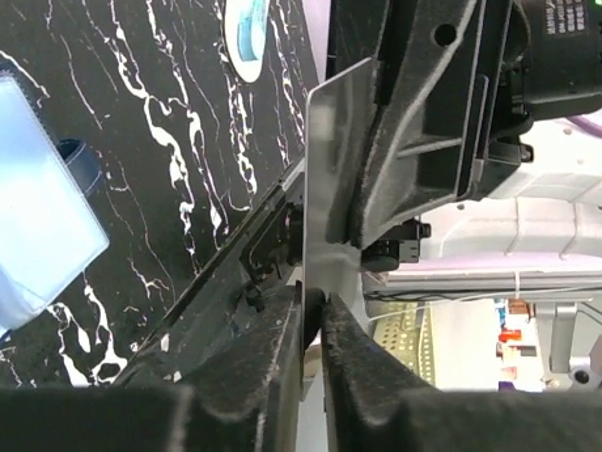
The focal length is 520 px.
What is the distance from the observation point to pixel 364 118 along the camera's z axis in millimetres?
158

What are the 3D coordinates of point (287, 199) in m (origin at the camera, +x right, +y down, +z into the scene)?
(-0.015, -0.028, 0.556)

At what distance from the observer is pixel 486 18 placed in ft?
0.67

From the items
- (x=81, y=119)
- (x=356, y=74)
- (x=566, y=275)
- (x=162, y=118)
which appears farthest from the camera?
(x=566, y=275)

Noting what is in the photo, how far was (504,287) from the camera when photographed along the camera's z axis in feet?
2.63

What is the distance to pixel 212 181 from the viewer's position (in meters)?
0.42

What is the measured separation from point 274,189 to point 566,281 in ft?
1.63

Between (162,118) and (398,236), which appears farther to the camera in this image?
(398,236)

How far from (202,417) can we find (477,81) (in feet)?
0.63

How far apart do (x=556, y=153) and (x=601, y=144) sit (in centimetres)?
3.6

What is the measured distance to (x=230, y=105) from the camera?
18.09 inches

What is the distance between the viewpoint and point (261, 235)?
488 mm

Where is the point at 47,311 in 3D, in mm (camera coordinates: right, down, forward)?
(-128, 43, 262)

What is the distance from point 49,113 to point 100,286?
9.8 centimetres

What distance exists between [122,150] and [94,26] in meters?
0.07

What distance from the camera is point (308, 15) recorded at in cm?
68.2

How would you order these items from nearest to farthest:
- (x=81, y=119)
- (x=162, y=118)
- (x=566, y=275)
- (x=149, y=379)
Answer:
1. (x=81, y=119)
2. (x=149, y=379)
3. (x=162, y=118)
4. (x=566, y=275)

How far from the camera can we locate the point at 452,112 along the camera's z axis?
0.19m

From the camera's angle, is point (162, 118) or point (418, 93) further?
point (162, 118)

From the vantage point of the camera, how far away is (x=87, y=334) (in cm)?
28.5

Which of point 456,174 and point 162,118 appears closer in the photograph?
point 456,174

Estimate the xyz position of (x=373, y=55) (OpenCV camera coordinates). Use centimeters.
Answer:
(2.5, -5.9, 17.7)

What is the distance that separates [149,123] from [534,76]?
240 millimetres
